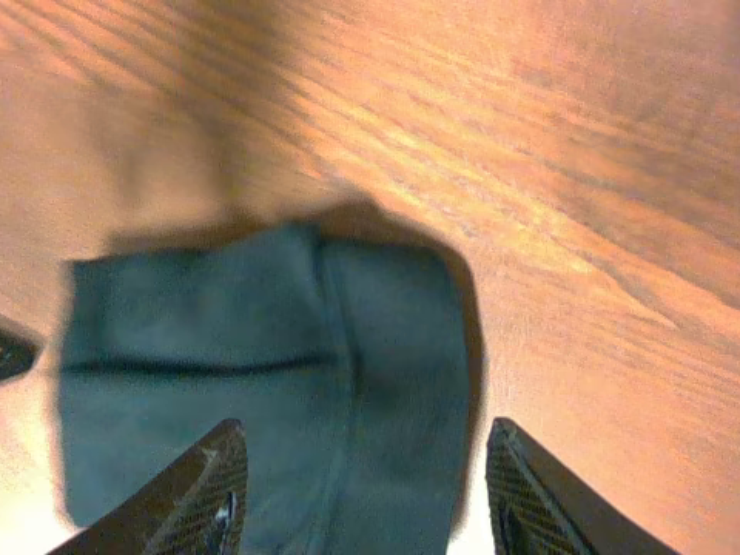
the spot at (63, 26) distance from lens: 333 millimetres
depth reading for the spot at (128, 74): 320 millimetres
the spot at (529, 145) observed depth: 264 millimetres
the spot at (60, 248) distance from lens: 328 millimetres
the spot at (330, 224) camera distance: 288 millimetres
